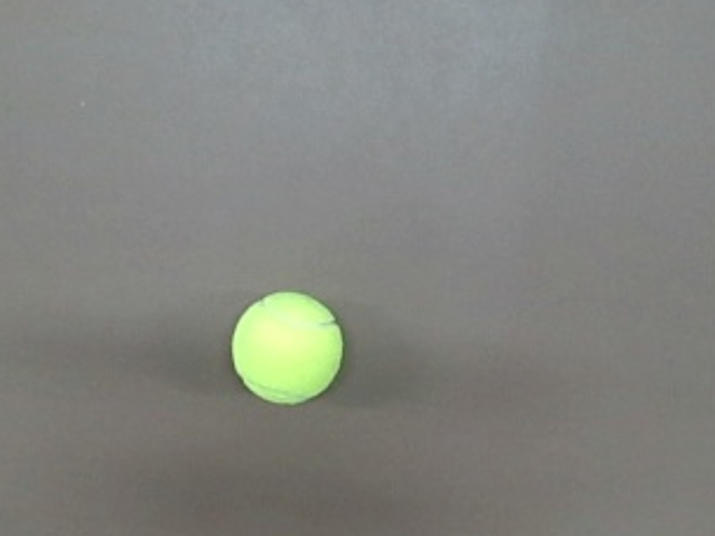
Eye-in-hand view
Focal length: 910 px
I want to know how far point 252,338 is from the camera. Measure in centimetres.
Approx. 51.6 cm

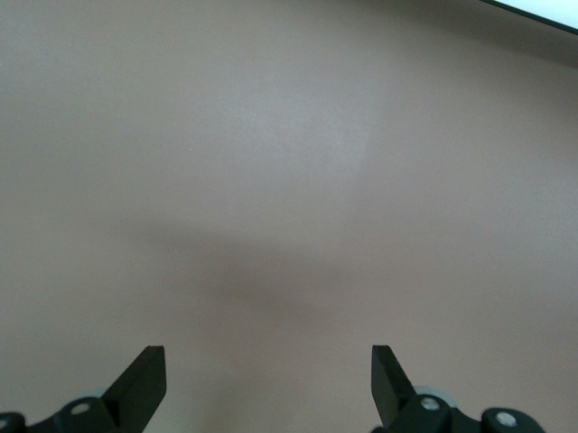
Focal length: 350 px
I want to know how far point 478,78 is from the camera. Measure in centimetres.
Approx. 56.2 cm

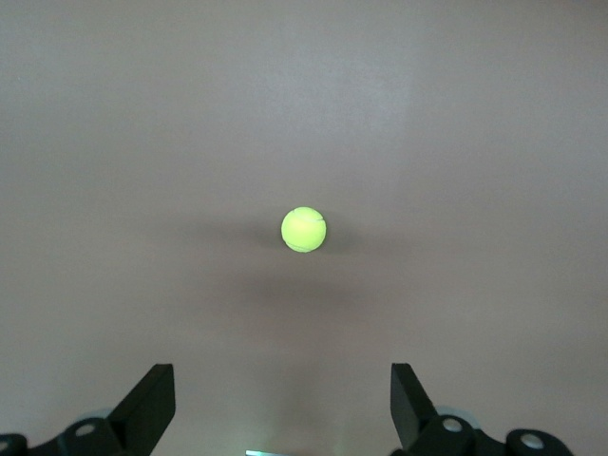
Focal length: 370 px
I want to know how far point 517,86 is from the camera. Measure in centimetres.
Approx. 52.2 cm

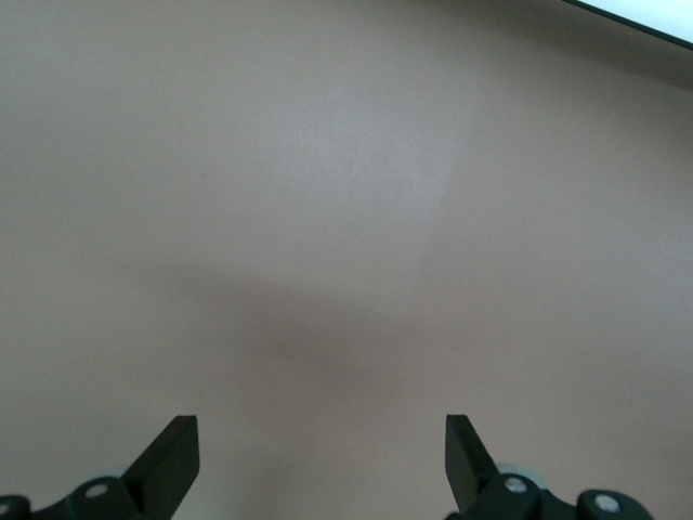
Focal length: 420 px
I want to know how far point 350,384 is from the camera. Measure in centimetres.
Approx. 60.3 cm

